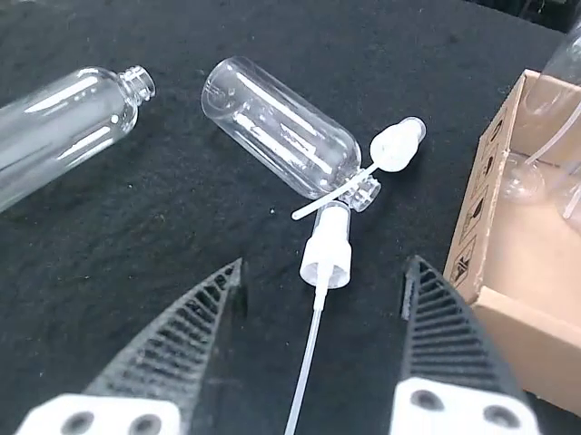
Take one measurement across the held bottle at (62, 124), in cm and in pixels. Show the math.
Real size ≈ 4.2 cm
Edge pixels: (41, 89), (84, 159)
Apparent size = √((84 - 41)² + (159 - 89)²) = 82 px
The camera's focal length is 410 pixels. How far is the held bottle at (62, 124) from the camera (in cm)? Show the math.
Distance from the camera = focal length × real size / apparent size = 410 × 4.2 / 82 = 21.0 cm
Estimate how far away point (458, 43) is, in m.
0.32
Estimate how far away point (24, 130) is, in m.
0.21
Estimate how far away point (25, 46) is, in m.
0.28
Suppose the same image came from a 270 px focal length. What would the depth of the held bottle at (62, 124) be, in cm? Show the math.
Distance from the camera = focal length × real size / apparent size = 270 × 4.2 / 82 = 13.8 cm
